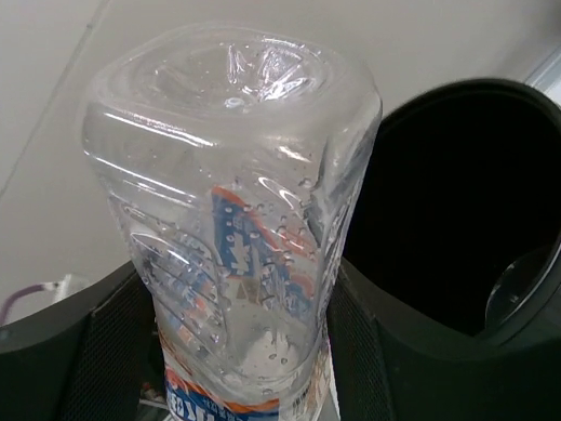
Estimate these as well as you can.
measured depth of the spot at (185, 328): 111 millimeters
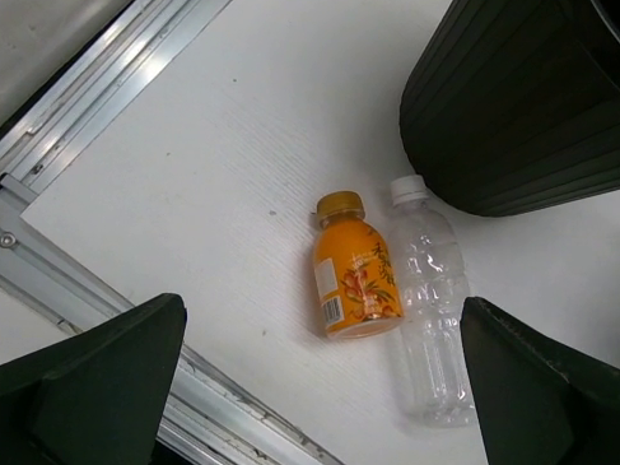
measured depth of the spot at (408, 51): 491 millimeters
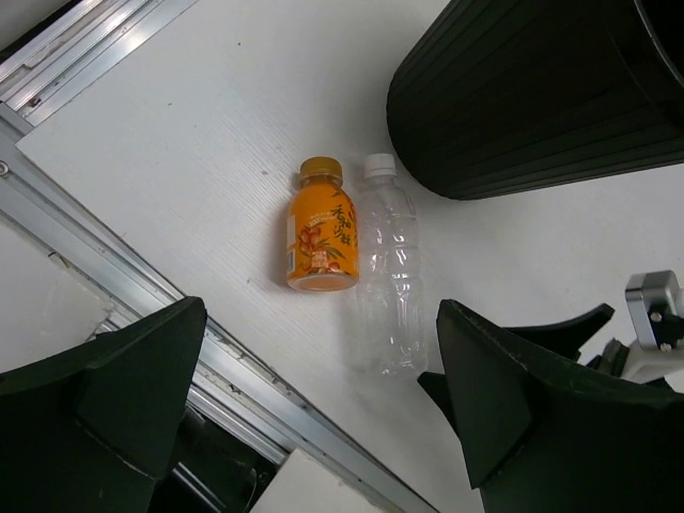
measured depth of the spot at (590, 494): 65 millimeters
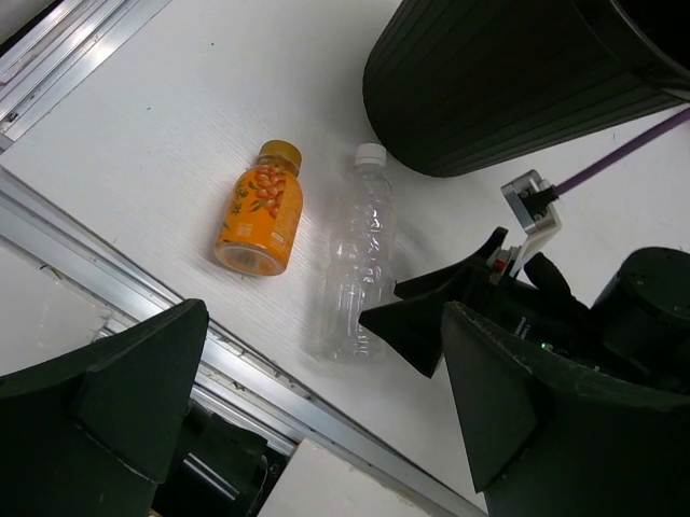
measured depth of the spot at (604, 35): 211 millimeters
